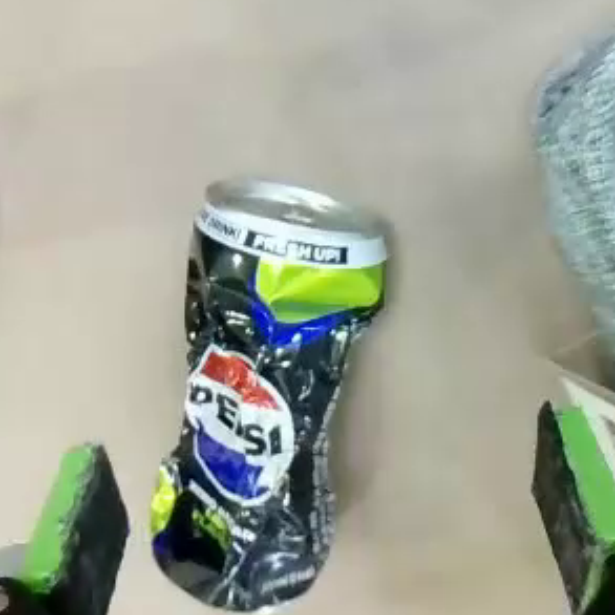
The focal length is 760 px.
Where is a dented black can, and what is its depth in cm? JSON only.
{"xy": [263, 401], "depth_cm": 21.3}
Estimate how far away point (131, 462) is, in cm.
28.3
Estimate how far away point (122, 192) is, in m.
0.262
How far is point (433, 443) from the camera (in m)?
0.253
